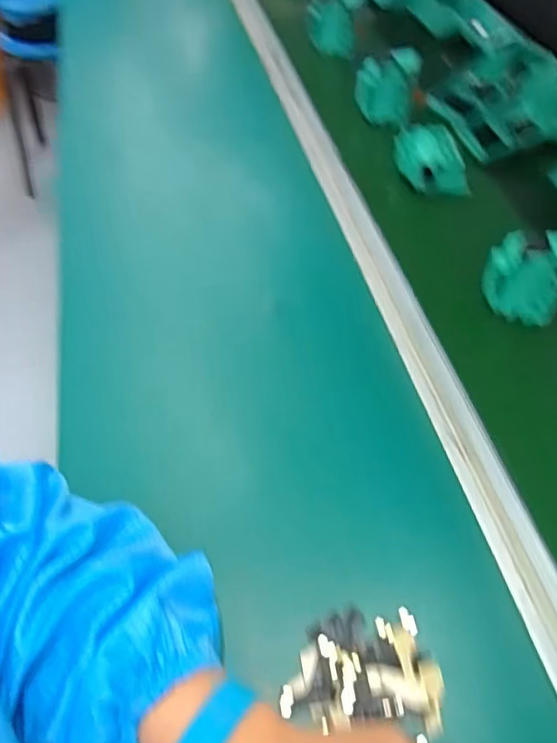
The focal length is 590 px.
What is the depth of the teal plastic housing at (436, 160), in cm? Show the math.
Edge pixels: (394, 160), (464, 161)
True span: about 8.3 cm
Span in pixels = sqrt((464 - 394)^2 + (161 - 160)^2) = 70 px
Distance = focal length * true span / span in pixels = 590 * 8.3 / 70 = 70.0 cm
